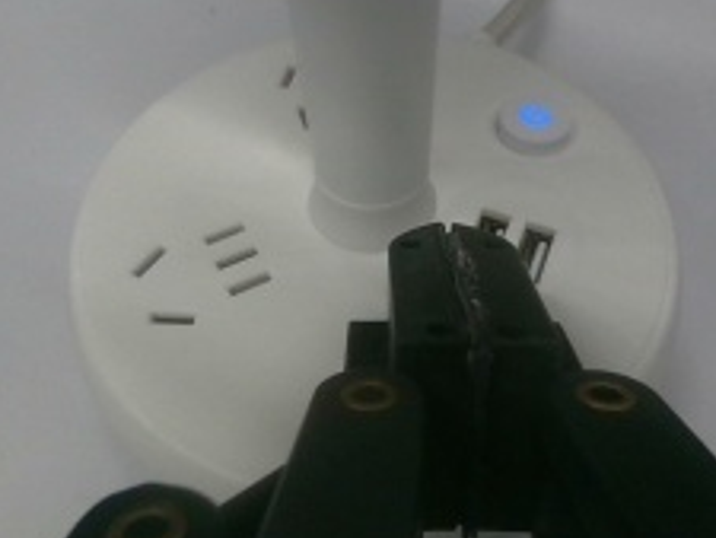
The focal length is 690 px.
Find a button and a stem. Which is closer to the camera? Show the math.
Button: at (533, 119), depth ≈ 14.7 cm
Stem: at (367, 27), depth ≈ 9.3 cm
Depths: 9.3 < 14.7
Answer: stem
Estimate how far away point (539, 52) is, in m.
0.210
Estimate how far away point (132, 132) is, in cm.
14.9
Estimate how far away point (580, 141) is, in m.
0.146
